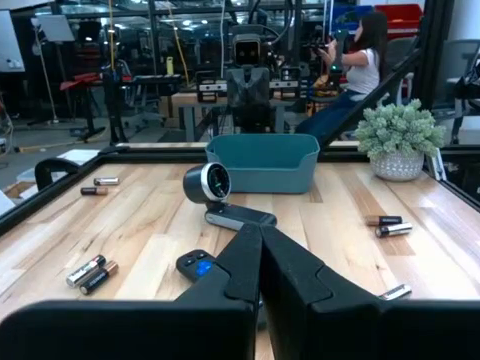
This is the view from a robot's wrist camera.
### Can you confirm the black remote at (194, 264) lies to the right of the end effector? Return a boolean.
False

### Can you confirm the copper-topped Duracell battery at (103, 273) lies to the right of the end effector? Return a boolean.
False

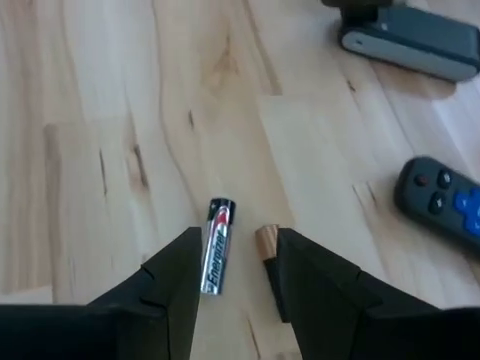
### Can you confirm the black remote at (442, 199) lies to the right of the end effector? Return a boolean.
True

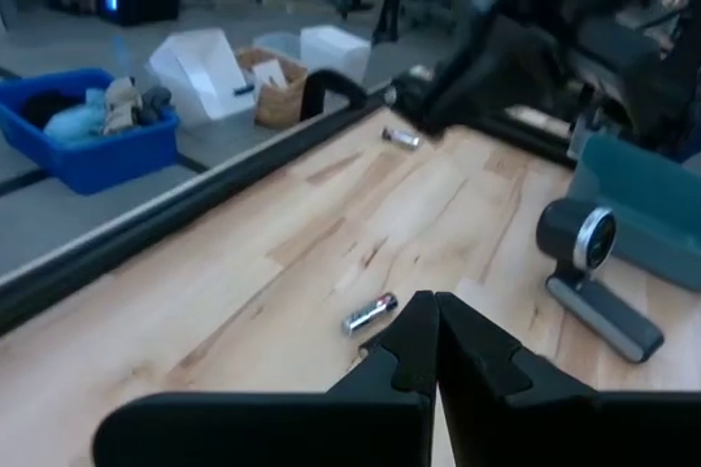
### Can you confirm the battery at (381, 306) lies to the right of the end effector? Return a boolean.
False

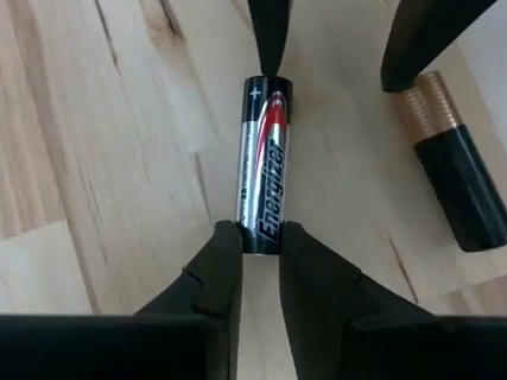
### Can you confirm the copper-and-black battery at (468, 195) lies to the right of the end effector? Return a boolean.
True

